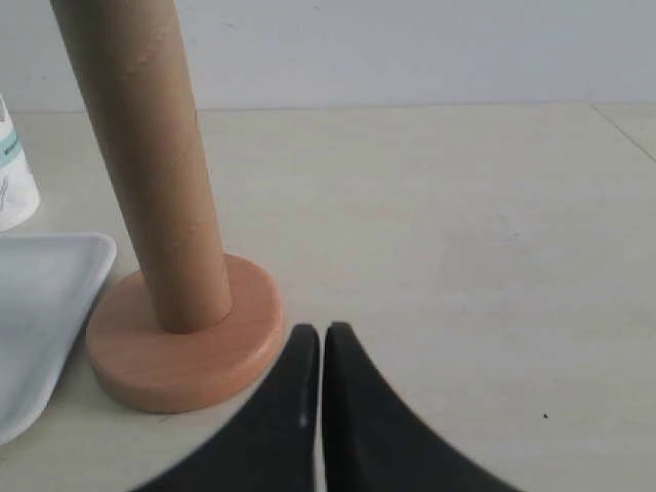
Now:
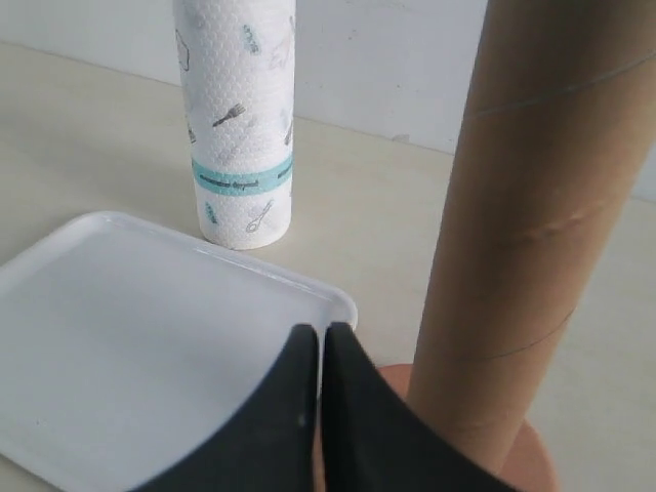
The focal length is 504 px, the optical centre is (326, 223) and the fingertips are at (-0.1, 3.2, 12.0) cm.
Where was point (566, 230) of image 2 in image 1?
[139, 70]
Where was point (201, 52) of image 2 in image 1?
out of view
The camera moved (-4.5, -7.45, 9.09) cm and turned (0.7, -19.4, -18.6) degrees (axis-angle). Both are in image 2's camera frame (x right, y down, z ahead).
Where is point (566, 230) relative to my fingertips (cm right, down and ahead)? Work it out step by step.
Match in image 1: (139, 70)
Lens distortion: small
Corrected for the turn = (139, 70) rotated by (-0.7, 19.4, 18.6) degrees = (369, 61)
Disparity in x = 369 - 566 = -197 px
Pixels from centre = 369 - 326 = 43 px
Depth = (focal length * move right - pixels from centre * move ahead) / disparity = (504 * (-4.5) - 43 * 9.09) / (-197) = (-2268 - 390.87) / (-197) = -2658.87 / (-197) = 13.5 cm
Right of the camera = (x - centre x) * depth / focal length = (566 - 326) * 13.5 / 504 = 6.4 cm
Down from the camera = (y - centre y) * depth / focal length = (230 - 223) * 13.5 / 504 = 0.2 cm
Offset = (right, down, depth) - fingertips = (6.4, 0.2, 13.5) - (-0.1, 3.2, 12.0) = (6.5, -3.0, 1.5) cm
Between the fingers? no
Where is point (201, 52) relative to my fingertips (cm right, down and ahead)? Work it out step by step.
Match in image 1: out of view, so can't triangulate
Depth ≈ 32.1 cm
Right of the camera = (x - centre x) * depth / focal length = (201 - 326) * 32.1 / 504 = -8.0 cm
Down from the camera = (y - centre y) * depth / focal length = (52 - 223) * 32.1 / 504 = -10.9 cm
Offset = (right, down, depth) - fingertips = (-8.0, -10.9, 32.1) - (-0.1, 3.2, 12.0) = (-7.9, -14.1, 20.1) cm
Between the fingers? no
